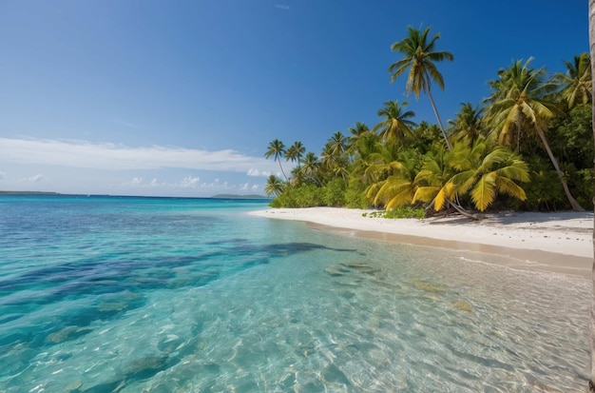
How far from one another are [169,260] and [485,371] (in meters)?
9.21

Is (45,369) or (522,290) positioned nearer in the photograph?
(45,369)

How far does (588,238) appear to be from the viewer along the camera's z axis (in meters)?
9.89

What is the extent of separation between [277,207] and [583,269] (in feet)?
136

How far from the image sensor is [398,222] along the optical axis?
61.3 feet

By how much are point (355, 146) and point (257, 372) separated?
33176mm

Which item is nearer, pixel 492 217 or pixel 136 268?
pixel 136 268

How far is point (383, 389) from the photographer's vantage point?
9.23 ft

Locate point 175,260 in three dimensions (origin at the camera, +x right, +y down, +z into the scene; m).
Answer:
(-4.31, 2.25, 9.42)

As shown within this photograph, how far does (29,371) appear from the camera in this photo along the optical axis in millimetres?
3139

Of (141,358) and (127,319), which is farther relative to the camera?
(127,319)

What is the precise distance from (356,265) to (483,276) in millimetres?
3260

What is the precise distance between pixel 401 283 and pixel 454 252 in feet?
15.4

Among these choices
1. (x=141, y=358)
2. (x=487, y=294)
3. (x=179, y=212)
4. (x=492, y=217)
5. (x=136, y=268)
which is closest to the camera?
(x=141, y=358)

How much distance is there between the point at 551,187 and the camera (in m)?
16.9

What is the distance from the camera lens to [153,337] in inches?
157

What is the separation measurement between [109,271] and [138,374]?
5.99 m

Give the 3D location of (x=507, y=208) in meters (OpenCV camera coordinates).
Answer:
(14.71, 0.87, 18.75)

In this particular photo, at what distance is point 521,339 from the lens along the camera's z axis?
3.73 meters

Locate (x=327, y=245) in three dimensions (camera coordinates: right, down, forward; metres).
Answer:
(1.34, 2.21, 11.92)

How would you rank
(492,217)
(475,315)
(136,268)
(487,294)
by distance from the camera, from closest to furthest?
(475,315)
(487,294)
(136,268)
(492,217)

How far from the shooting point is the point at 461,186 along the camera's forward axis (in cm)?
1508

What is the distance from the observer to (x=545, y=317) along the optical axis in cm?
438
